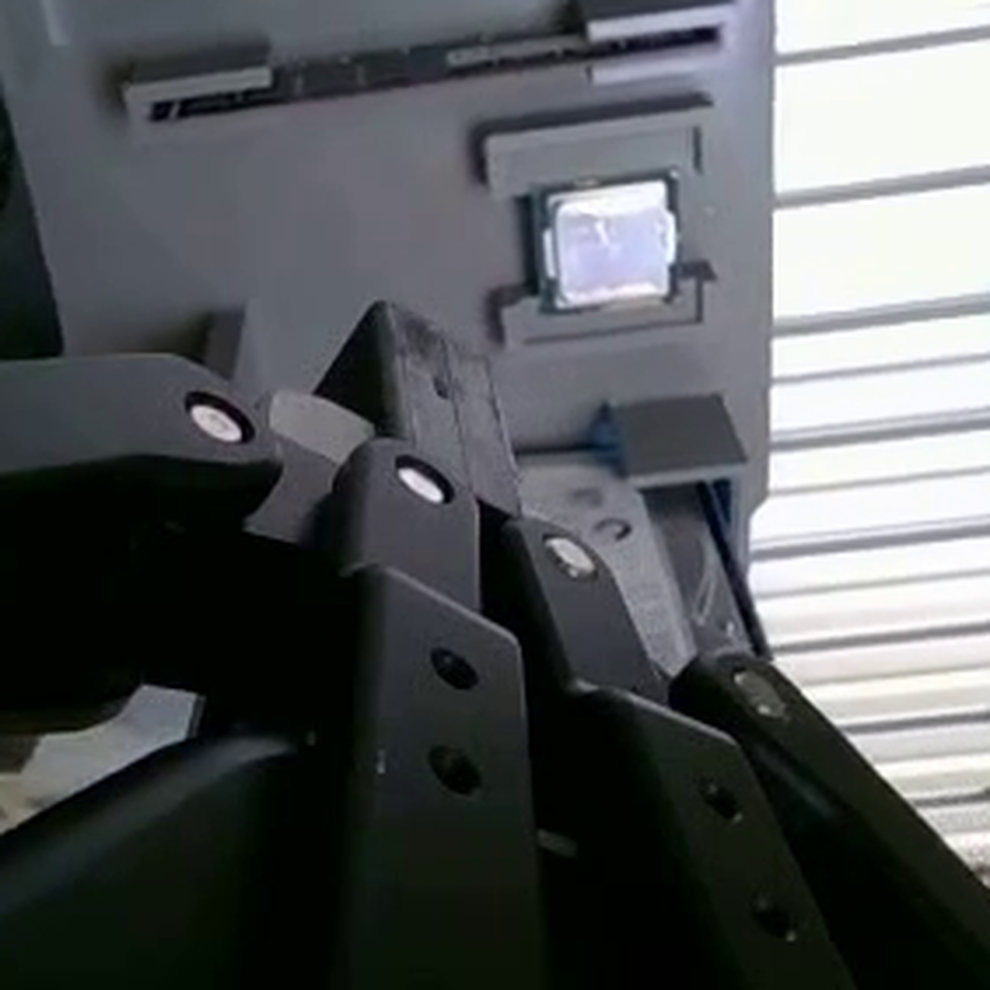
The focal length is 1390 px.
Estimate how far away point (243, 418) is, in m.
0.116
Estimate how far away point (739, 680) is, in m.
0.118
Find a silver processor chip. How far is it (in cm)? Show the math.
Position in the image: (606, 236)
Endpoints: (546, 251), (678, 238)
Span in pixels = √((678 - 546)² + (251 - 238)²) = 133 px
True span ≈ 3.4 cm
Distance = focal length · true span / span in pixels = 1390 · 3.4 / 133 = 35.5 cm
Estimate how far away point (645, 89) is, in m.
0.343
